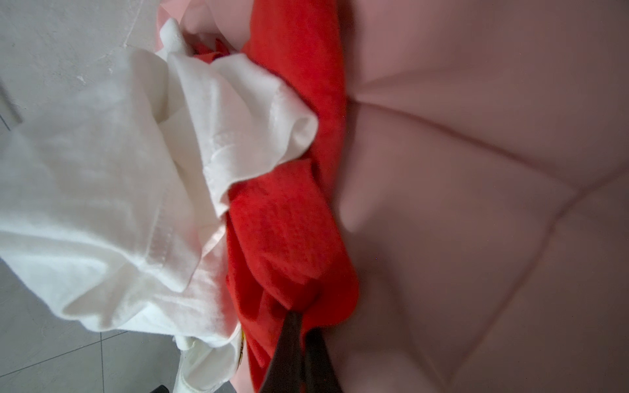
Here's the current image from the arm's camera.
Q: Is point (295,65) further away from the camera than point (73,296)? True or false?
A: false
Q: What's the as-the-crow-flies distance from point (159,77) to point (308,185)? Report lengths in inches. A rough figure will do.
A: 4in
Q: the depth at point (159,77)? Report lengths in inches. A rough figure will do.
A: 4in
